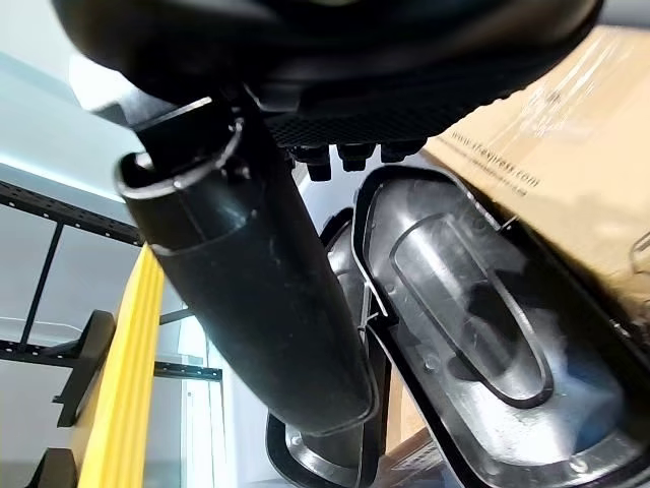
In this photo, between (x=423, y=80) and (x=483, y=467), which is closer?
(x=423, y=80)

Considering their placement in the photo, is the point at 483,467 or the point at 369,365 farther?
the point at 483,467

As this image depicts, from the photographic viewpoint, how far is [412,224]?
0.265 metres

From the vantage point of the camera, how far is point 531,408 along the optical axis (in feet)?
0.570

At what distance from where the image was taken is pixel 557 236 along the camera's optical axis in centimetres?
17.0

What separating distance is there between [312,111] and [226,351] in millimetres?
57

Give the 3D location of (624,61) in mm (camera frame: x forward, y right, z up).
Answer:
(167, 168, 107)

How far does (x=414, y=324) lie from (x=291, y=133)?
203 mm

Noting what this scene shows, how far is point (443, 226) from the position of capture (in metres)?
0.243

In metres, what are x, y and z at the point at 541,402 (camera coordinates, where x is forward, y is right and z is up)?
(0.171, 0.122, -0.083)

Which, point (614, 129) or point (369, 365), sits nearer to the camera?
point (369, 365)

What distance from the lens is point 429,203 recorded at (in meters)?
0.258

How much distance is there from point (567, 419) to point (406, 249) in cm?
14.8

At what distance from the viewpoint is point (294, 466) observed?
0.305m

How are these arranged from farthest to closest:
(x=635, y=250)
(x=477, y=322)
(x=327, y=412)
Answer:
(x=477, y=322) → (x=635, y=250) → (x=327, y=412)

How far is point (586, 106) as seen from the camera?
0.594 ft

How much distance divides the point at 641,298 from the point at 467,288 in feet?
0.293

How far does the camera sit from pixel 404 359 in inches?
9.10

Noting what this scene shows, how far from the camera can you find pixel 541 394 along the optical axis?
171 millimetres

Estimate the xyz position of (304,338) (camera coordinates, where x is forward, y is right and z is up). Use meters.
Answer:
(0.073, -0.005, -0.020)

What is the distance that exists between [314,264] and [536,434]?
185mm

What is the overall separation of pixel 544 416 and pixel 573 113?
179 mm

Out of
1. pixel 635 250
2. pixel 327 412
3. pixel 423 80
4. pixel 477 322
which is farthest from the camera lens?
pixel 477 322
